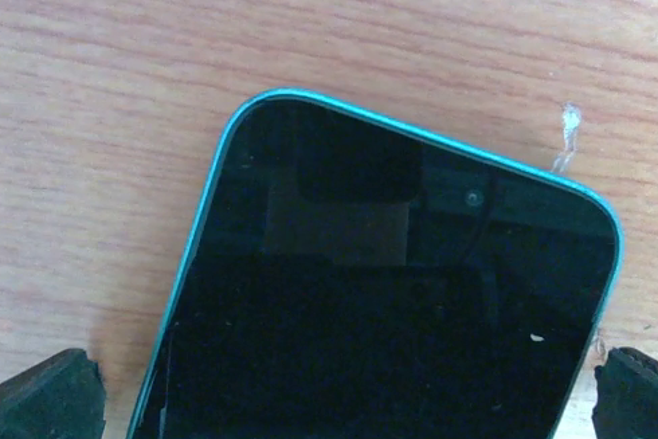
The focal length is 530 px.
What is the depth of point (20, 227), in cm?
9.6
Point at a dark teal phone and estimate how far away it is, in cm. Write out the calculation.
Pixel: (386, 308)
Edge pixels: (174, 288), (561, 411)
Size in pixels = √((561 − 174)² + (411 − 288)²) = 406 px
Actual size ≈ 7.2 cm
Distance = focal length × actual size / size in pixels = 530 × 7.2 / 406 = 9.4 cm
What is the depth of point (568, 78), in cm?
9.7
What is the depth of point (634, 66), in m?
0.097
